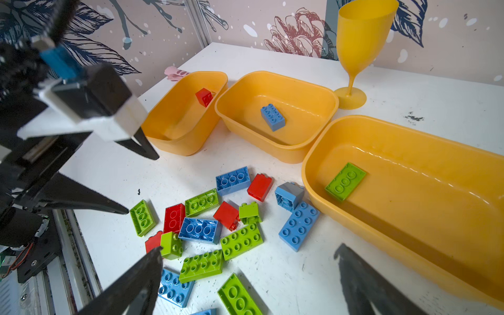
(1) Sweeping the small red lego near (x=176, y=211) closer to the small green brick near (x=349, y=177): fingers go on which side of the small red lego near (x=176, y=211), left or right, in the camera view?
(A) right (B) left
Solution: (B) left
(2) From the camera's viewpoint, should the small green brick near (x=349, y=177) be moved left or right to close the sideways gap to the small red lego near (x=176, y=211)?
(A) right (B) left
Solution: (B) left
